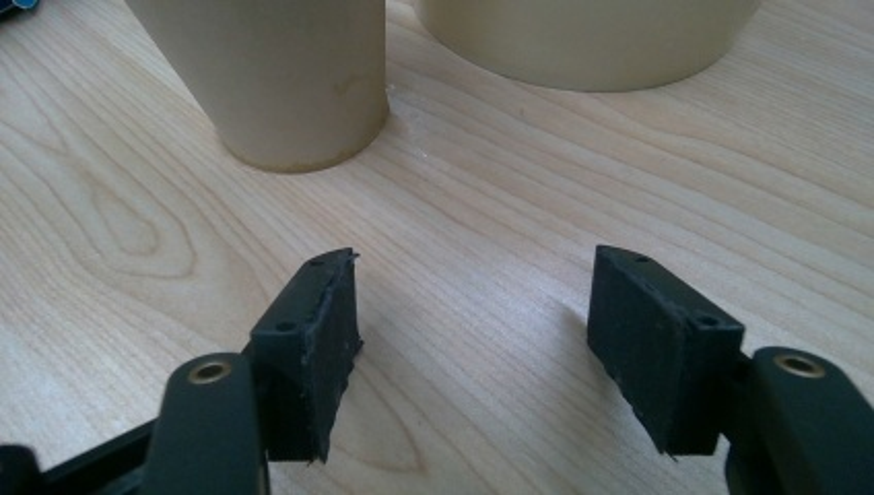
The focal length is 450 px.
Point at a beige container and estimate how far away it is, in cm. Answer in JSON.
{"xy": [590, 46], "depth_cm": 13.8}
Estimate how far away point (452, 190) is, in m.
0.131
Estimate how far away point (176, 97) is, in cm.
15.2
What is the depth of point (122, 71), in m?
0.159
